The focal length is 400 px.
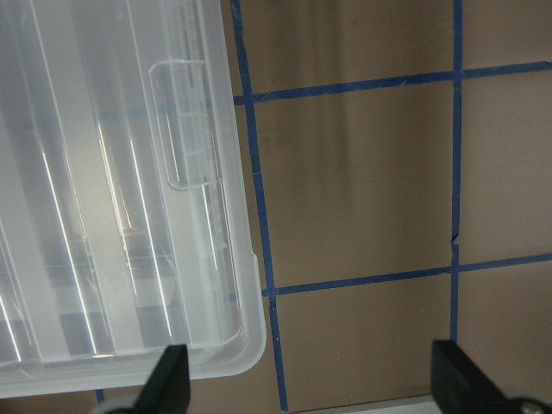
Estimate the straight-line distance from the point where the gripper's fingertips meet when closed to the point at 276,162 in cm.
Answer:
32.6

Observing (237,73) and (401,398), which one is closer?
(237,73)

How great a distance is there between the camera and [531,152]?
1.573 ft

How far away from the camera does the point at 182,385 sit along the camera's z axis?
13.7cm

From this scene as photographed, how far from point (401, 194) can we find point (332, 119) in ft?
0.409

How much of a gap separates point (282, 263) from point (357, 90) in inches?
8.79

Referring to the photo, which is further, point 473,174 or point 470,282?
point 470,282

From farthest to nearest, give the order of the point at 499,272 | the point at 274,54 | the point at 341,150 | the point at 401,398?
the point at 401,398 → the point at 499,272 → the point at 341,150 → the point at 274,54

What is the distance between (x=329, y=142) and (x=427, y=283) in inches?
8.89

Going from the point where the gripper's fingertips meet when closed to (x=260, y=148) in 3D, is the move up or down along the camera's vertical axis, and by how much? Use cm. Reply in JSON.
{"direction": "up", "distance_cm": 12.5}

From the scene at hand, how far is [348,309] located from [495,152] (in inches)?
10.37

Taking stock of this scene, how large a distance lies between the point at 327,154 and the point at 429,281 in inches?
8.47

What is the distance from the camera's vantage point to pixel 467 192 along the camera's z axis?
1.604ft

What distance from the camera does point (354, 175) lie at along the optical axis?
0.476 metres

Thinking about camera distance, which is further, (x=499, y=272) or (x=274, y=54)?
(x=499, y=272)

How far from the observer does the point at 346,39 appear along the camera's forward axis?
0.435 metres

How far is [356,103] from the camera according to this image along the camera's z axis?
0.454 meters

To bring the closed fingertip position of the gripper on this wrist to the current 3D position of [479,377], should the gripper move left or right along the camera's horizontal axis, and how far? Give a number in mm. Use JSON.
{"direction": "right", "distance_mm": 47}

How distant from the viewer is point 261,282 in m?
0.506

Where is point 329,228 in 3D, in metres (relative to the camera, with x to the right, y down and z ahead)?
(0.064, 0.026, 0.492)

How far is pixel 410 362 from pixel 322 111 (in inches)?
14.21

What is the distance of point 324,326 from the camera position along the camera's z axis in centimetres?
52.8

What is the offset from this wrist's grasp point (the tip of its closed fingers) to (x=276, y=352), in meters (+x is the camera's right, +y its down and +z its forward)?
(-0.014, 0.136, 0.374)

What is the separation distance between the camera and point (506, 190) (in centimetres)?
49.1

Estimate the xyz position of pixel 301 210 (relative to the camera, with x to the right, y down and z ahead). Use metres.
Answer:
(0.028, 0.005, 0.484)

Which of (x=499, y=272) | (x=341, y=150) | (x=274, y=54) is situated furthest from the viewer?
(x=499, y=272)

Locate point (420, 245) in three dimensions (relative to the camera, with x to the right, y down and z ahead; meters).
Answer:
(0.179, 0.048, 0.504)
